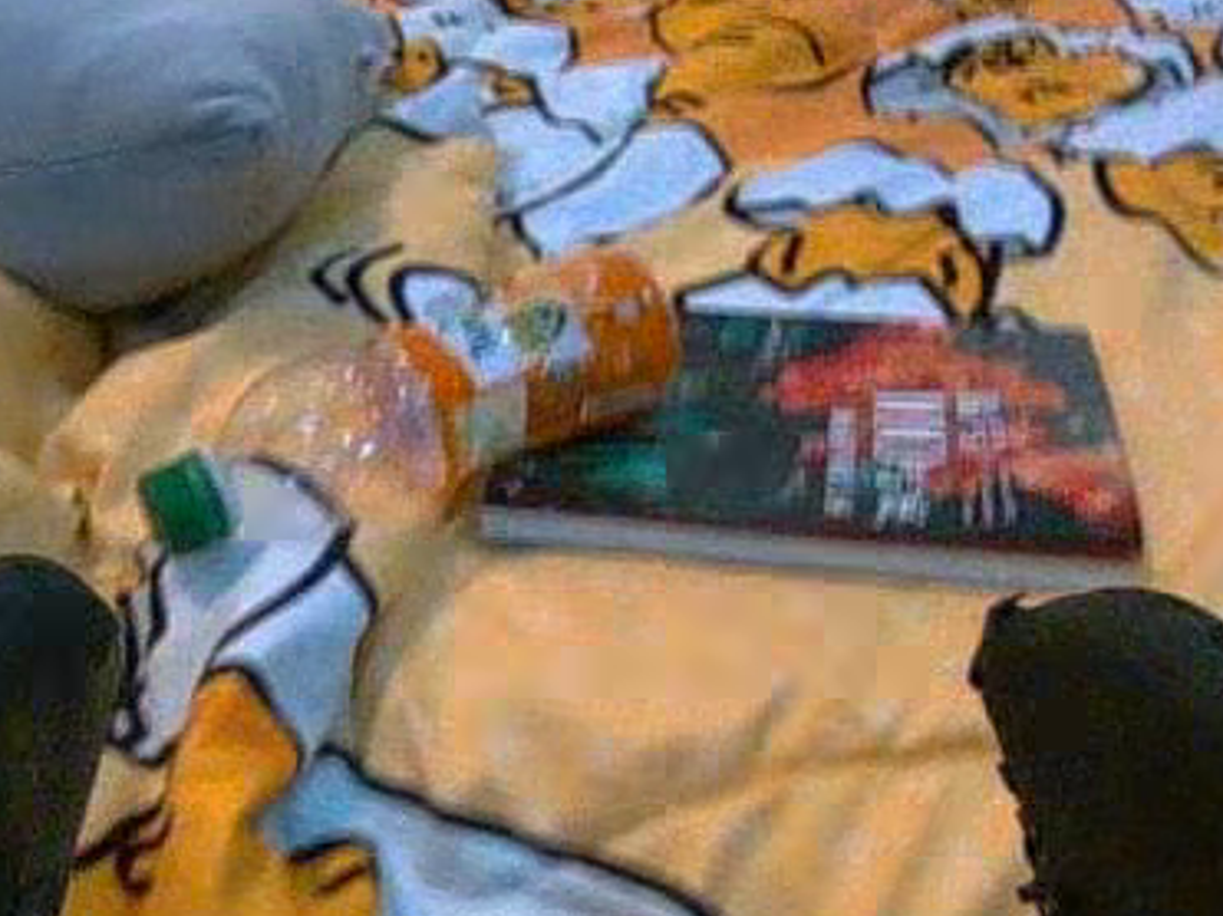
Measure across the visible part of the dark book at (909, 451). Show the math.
Real size ≈ 16.6 cm
Edge pixels: (595, 435), (1125, 462)
Size in pixels = √((1125 − 595)² + (462 − 435)²) = 531 px
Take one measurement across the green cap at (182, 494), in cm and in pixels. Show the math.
Real size ≈ 2.7 cm
Edge pixels: (169, 461), (202, 544)
Size in pixels = √((202 − 169)² + (544 − 461)²) = 89 px
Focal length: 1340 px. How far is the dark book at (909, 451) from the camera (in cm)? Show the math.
Depth = focal length × real size / size in pixels = 1340 × 16.6 / 531 = 41.9 cm
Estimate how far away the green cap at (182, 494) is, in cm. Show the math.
Depth = focal length × real size / size in pixels = 1340 × 2.7 / 89 = 40.7 cm
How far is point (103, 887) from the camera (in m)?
0.353
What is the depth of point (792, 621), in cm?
38.7
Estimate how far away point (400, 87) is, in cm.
65.7
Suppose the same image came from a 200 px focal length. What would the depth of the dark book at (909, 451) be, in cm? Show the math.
Depth = focal length × real size / size in pixels = 200 × 16.6 / 531 = 6.3 cm
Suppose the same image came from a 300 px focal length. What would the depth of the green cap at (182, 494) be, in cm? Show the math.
Depth = focal length × real size / size in pixels = 300 × 2.7 / 89 = 9.1 cm
